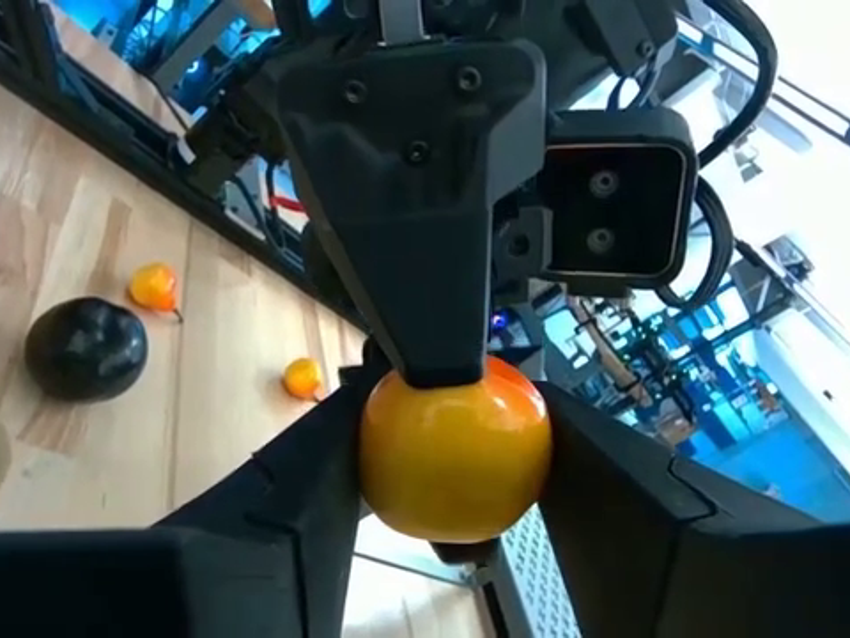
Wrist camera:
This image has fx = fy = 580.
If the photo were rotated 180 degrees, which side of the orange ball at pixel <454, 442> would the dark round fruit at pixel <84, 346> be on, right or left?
right
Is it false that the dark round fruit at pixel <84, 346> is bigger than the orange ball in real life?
no
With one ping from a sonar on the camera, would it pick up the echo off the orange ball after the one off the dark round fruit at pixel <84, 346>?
no
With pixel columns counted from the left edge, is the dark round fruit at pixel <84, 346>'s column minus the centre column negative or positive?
negative
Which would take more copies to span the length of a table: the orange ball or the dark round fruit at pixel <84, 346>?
the orange ball
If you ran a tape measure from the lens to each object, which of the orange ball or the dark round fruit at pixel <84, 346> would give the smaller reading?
the orange ball
